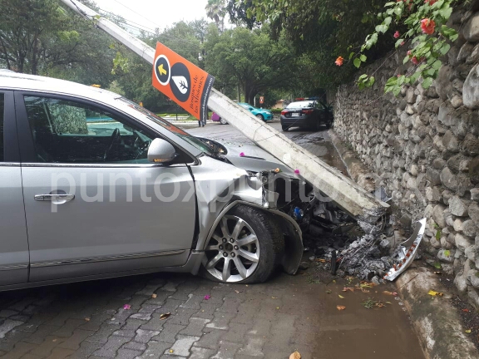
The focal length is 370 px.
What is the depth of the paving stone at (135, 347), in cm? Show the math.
Opposite edges: (123, 345), (146, 348)
True span ≈ 16.1 cm
Span in pixels = √((146 − 123)² + (348 − 345)²) = 23 px
Distance from the camera = focal length × true span / span in pixels = 370 × 16.1 / 23 = 259.0 cm
